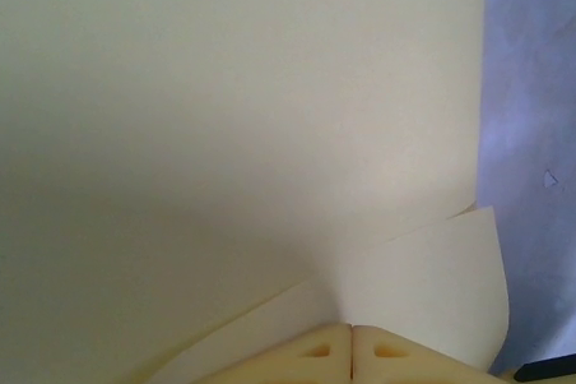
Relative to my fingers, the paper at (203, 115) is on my left.
